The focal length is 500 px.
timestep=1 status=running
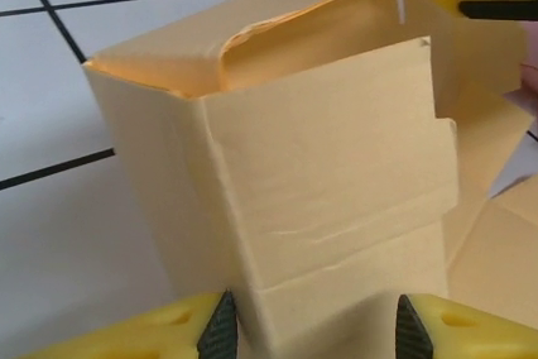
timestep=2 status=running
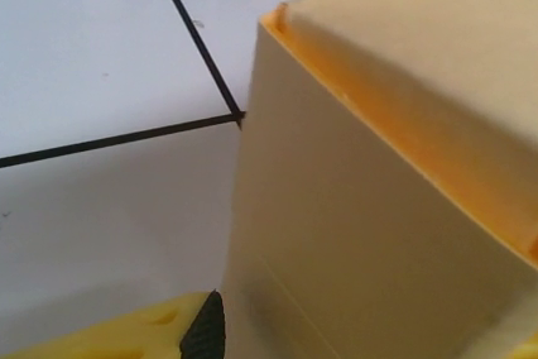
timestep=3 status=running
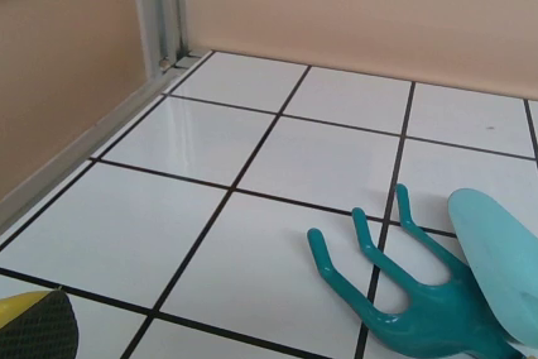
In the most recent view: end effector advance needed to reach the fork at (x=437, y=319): 102 mm
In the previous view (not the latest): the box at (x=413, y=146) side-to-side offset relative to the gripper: right by 9 mm
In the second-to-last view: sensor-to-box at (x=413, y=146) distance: 51 mm
